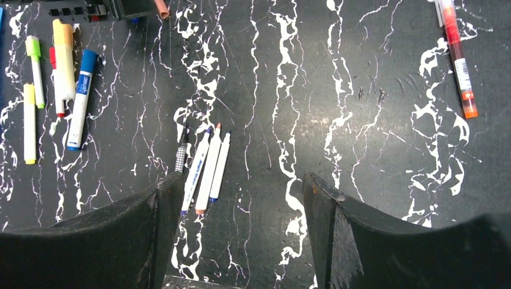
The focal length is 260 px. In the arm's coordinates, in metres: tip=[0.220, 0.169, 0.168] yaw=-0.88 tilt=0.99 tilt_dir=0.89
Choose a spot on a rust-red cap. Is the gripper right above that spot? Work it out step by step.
Rust-red cap: at (52, 48)
Spot straight below the gripper: (286, 174)
Error right in the picture ≈ -0.344 m
Error up in the picture ≈ 0.185 m
Picture right, in the arm's axes = (cos(yaw), sin(yaw)) = (cos(-0.88), sin(-0.88)) = (0.637, -0.771)
Picture up, in the arm's axes = (-sin(yaw), cos(yaw)) = (0.771, 0.637)
Move = error right × picture right + error up × picture up = -0.344 × (0.637, -0.771) + 0.185 × (0.771, 0.637) = (-0.076, 0.383) m
New position = tip + move = (0.220, 0.169) + (-0.076, 0.383) = (0.144, 0.552) m
Length of the move = √((-0.076)² + 0.383²) = 0.390 m
Lined up (within 0.02 m)? 0.390 ≥ 0.02, so no
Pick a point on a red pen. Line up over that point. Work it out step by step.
Red pen: at (469, 103)
Spot straight below the gripper: (286, 174)
Error right in the picture ≈ 0.180 m
Error up in the picture ≈ 0.068 m
Picture right, in the arm's axes = (cos(yaw), sin(yaw)) = (cos(-0.88), sin(-0.88)) = (0.637, -0.771)
Picture up, in the arm's axes = (-sin(yaw), cos(yaw)) = (0.771, 0.637)
Move = error right × picture right + error up × picture up = 0.180 × (0.637, -0.771) + 0.068 × (0.771, 0.637) = (0.167, -0.095) m
New position = tip + move = (0.220, 0.169) + (0.167, -0.095) = (0.387, 0.074) m
Length of the move = √(0.167² + (-0.095)²) = 0.192 m
Lined up to begin with (within 0.02 m)? 0.192 ≥ 0.02, so no
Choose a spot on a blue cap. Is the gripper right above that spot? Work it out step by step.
Blue cap: at (89, 54)
Spot straight below the gripper: (286, 174)
Error right in the picture ≈ -0.271 m
Error up in the picture ≈ 0.167 m
Picture right, in the arm's axes = (cos(yaw), sin(yaw)) = (cos(-0.88), sin(-0.88)) = (0.637, -0.771)
Picture up, in the arm's axes = (-sin(yaw), cos(yaw)) = (0.771, 0.637)
Move = error right × picture right + error up × picture up = -0.271 × (0.637, -0.771) + 0.167 × (0.771, 0.637) = (-0.044, 0.315) m
New position = tip + move = (0.220, 0.169) + (-0.044, 0.315) = (0.176, 0.484) m
Length of the move = √((-0.044)² + 0.315²) = 0.318 m
Lined up (within 0.02 m)? 0.318 ≥ 0.02, so no
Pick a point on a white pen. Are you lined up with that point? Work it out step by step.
White pen: at (201, 204)
Spot straight below the gripper: (286, 174)
Error right in the picture ≈ -0.101 m
Error up in the picture ≈ -0.036 m
Picture right, in the arm's axes = (cos(yaw), sin(yaw)) = (cos(-0.88), sin(-0.88)) = (0.637, -0.771)
Picture up, in the arm's axes = (-sin(yaw), cos(yaw)) = (0.771, 0.637)
Move = error right × picture right + error up × picture up = -0.101 × (0.637, -0.771) + (-0.036) × (0.771, 0.637) = (-0.092, 0.055) m
New position = tip + move = (0.220, 0.169) + (-0.092, 0.055) = (0.128, 0.224) m
Length of the move = √((-0.092)² + 0.055²) = 0.107 m
Lined up (within 0.02 m)? 0.107 ≥ 0.02, so no
